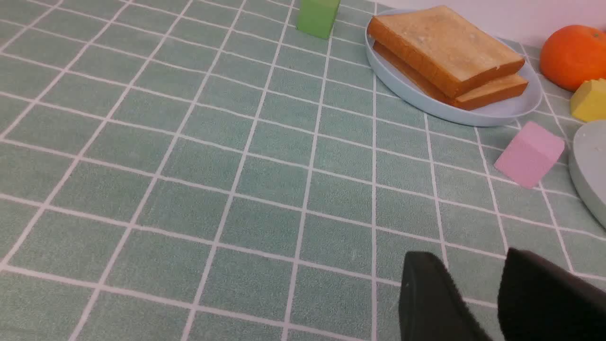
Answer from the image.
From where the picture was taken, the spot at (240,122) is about 31.5 centimeters away.
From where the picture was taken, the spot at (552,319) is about 9.3 centimeters away.
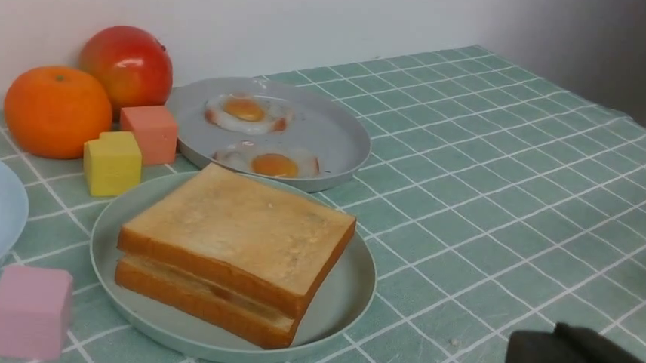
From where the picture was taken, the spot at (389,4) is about 83.0 centimeters away.
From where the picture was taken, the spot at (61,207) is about 46.6 centimeters away.
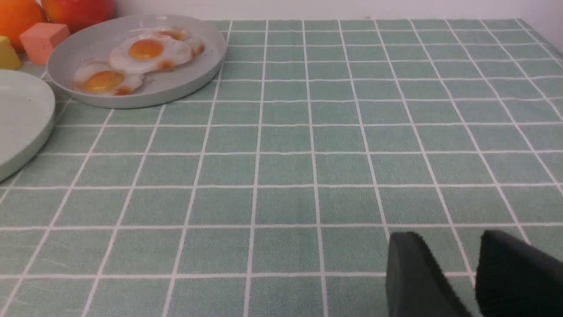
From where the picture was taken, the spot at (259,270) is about 26.1 centimeters away.
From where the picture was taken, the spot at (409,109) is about 38.9 centimeters away.
